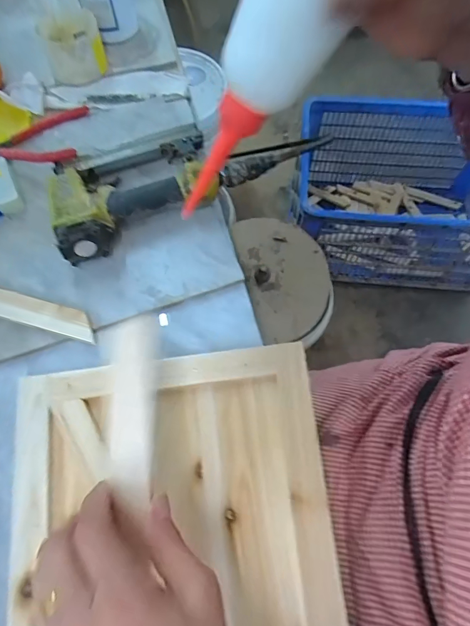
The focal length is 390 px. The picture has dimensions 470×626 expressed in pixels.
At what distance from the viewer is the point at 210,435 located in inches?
13.17

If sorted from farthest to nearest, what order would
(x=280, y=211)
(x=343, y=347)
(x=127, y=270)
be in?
(x=280, y=211)
(x=343, y=347)
(x=127, y=270)

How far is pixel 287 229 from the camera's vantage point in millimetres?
912

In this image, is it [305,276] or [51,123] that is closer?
[51,123]

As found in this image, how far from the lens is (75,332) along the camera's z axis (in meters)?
0.362

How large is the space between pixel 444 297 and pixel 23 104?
1150 mm

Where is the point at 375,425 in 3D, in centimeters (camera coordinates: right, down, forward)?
(12.6, 10.2, 35.2)

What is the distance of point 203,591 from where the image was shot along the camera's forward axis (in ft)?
0.628

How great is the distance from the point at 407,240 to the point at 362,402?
75.1cm

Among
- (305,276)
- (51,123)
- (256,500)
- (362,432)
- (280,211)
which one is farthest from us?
(280,211)

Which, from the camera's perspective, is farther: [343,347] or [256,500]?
[343,347]

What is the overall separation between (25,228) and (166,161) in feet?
0.581

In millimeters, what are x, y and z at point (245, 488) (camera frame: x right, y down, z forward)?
(8, 144, 315)

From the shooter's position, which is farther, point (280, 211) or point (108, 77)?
point (280, 211)

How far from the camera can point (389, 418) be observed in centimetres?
34.5

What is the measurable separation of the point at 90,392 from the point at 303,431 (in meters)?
0.188

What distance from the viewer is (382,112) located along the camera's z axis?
3.670 ft

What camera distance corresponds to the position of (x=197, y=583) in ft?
0.635

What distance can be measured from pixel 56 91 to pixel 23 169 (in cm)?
13.6

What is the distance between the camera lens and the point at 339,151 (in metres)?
1.230

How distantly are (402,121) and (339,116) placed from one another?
18.2 cm

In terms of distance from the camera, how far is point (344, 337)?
1105mm

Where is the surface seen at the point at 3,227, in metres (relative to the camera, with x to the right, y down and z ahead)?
(-0.261, -0.096, 0.426)
